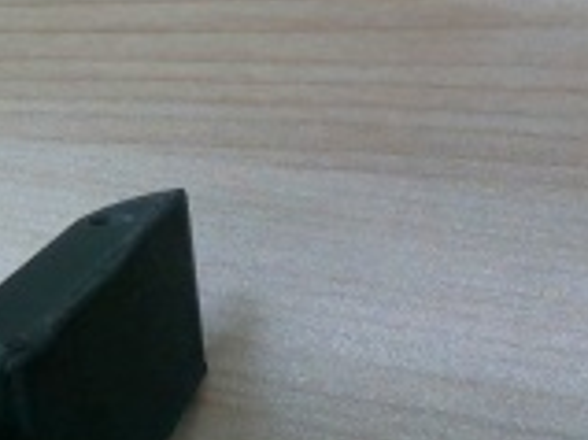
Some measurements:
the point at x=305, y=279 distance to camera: 11.0 centimeters
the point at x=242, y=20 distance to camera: 13.2 centimeters
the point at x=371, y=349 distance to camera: 10.4 centimeters
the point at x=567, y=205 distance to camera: 10.8 centimeters
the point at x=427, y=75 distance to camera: 12.1 centimeters
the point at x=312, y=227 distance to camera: 11.3 centimeters
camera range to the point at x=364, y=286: 10.8 centimeters
